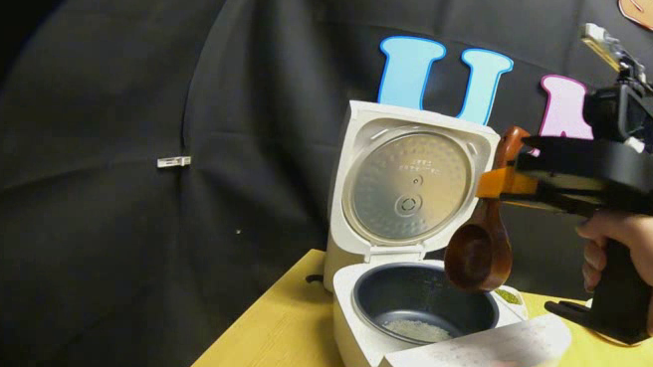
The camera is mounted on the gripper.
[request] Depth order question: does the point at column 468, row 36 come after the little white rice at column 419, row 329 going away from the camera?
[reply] yes
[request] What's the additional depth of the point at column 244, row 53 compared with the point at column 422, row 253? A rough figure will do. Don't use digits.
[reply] three hundred thirty millimetres
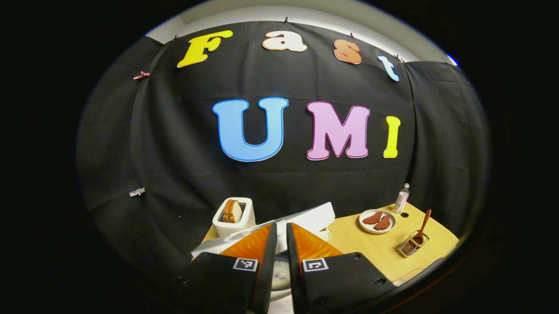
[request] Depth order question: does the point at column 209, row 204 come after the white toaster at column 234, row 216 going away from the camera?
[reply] yes
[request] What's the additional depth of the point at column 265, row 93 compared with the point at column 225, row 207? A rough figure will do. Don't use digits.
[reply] one hundred three millimetres
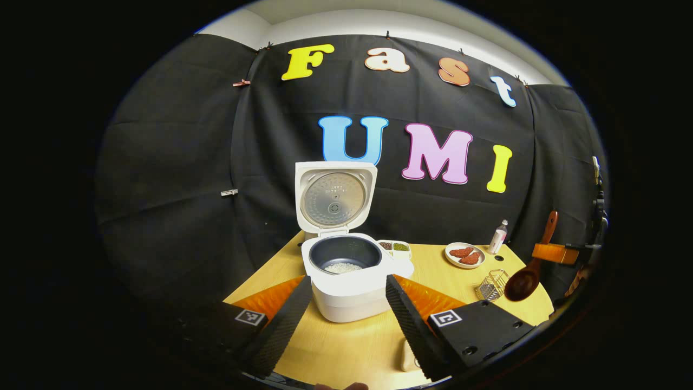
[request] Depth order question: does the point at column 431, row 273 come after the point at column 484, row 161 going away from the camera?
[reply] no
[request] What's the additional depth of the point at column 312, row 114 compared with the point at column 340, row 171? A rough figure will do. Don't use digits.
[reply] two hundred seventy-seven millimetres
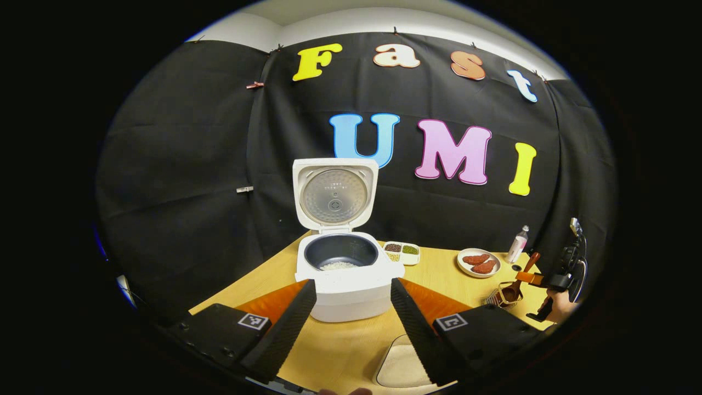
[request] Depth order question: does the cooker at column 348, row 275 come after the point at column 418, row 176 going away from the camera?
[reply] no
